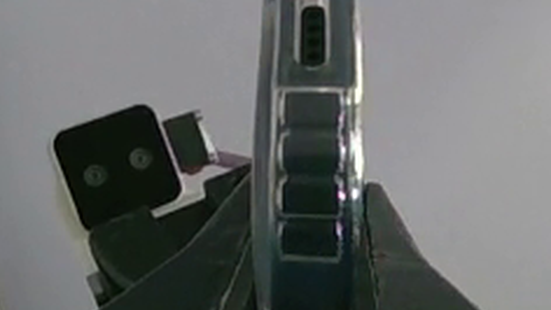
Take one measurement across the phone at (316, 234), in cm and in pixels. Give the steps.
True span: about 1.2 cm
Edge pixels: (253, 234), (360, 234)
Span in pixels = 360 - 253 = 107 px
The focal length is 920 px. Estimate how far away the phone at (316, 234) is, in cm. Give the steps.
Depth = focal length * true span / span in pixels = 920 * 1.2 / 107 = 10.3 cm
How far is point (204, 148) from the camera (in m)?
0.367
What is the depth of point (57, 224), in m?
0.764
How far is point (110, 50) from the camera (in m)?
0.740
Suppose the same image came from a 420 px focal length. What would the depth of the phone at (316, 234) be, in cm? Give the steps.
Depth = focal length * true span / span in pixels = 420 * 1.2 / 107 = 4.7 cm
